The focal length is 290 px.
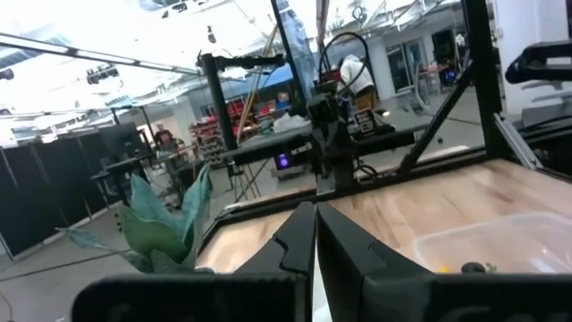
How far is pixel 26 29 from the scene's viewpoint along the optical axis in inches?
139.54

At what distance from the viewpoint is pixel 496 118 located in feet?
2.13

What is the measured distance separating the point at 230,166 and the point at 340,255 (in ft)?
3.72

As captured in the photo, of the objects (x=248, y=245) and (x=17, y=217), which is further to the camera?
(x=17, y=217)

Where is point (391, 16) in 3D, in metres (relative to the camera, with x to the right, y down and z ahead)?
(1.548, -2.205, 4.299)

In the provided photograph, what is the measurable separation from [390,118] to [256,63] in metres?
0.61

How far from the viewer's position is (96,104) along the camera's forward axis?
4431 millimetres

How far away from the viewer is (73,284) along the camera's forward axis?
2823 millimetres

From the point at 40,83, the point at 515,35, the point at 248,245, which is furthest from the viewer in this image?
the point at 40,83

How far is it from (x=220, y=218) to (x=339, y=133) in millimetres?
431

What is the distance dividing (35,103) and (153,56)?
1.75 meters

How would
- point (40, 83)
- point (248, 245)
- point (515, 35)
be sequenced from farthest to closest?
point (40, 83), point (515, 35), point (248, 245)

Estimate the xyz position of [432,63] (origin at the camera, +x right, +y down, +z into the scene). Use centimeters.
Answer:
(222.3, -156.1, 444.8)

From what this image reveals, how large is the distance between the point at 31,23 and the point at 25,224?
8.186ft

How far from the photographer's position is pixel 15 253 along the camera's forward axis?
350.3cm

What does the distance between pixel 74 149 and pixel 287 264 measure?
4.92 metres

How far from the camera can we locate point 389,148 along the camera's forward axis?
0.98m

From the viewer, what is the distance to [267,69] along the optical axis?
4.133 feet

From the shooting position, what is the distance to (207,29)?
4283 mm

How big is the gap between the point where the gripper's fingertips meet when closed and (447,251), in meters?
0.35

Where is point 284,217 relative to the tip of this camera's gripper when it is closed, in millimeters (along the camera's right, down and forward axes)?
(-20, 115, 613)

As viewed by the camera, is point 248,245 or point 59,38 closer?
point 248,245

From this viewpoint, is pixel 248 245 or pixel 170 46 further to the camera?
pixel 170 46

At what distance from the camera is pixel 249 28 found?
169.40 inches

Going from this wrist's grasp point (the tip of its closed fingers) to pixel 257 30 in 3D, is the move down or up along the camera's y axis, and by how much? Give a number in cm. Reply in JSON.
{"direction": "up", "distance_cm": 201.2}

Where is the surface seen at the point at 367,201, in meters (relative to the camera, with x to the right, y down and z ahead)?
(0.182, 0.087, 0.665)

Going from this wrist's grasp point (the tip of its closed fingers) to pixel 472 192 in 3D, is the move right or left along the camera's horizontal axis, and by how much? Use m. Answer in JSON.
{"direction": "right", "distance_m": 0.349}
